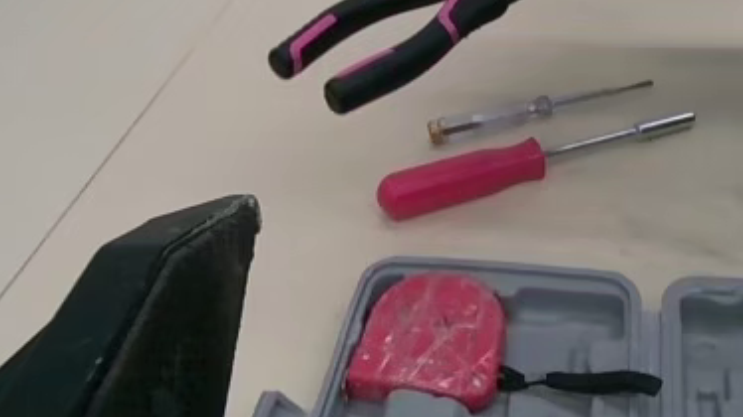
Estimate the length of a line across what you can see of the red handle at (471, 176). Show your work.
Real span ≈ 8.6 cm
Endpoints: (378, 201), (543, 157)
Span in the image = √((543 - 378)² + (201 - 157)²) = 171 px
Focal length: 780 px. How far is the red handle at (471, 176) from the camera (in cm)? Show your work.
Distance from the camera = focal length × real span / span in the image = 780 × 8.6 / 171 = 39.2 cm
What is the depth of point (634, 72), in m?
0.46
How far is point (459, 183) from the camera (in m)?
0.39
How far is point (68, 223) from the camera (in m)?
0.42
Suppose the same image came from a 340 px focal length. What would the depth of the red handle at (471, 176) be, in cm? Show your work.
Distance from the camera = focal length × real span / span in the image = 340 × 8.6 / 171 = 17.1 cm
